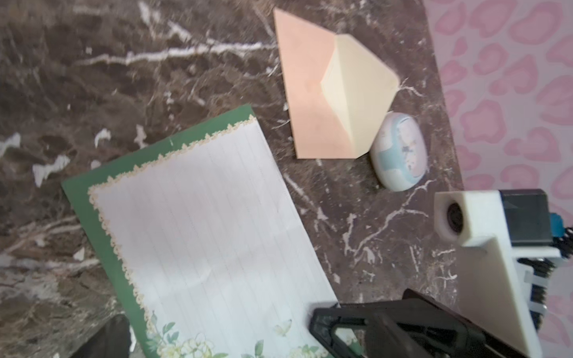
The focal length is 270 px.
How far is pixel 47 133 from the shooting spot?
0.14 meters

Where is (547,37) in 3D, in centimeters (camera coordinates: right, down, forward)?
(49.0, -25.3, 59.1)

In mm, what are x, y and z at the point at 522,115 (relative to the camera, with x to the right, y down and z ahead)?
(473, -122, 623)

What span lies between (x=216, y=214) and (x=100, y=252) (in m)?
0.08

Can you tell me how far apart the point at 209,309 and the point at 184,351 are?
0.03m

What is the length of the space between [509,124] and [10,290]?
2.660 feet

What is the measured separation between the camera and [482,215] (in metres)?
0.17

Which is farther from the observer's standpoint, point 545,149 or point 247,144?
point 545,149

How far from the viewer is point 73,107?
0.15 meters

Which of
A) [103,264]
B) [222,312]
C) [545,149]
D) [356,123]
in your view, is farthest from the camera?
[545,149]

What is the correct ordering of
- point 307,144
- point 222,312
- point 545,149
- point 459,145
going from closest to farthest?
point 222,312 → point 307,144 → point 545,149 → point 459,145

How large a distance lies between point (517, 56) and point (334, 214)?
57.8 cm

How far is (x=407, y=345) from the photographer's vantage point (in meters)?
0.08

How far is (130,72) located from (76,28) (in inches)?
1.56

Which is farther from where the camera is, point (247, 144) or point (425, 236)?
point (425, 236)

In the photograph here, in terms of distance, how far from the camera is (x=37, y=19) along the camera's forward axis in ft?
0.47

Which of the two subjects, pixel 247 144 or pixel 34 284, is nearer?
pixel 34 284

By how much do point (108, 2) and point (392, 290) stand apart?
1.368 feet

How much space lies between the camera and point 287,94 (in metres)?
0.29

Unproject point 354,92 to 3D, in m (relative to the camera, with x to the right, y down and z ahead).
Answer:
(0.086, -0.107, 0.369)

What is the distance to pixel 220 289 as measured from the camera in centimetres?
18.3

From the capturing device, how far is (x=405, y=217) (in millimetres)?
433

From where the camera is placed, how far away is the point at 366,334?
10.5 centimetres
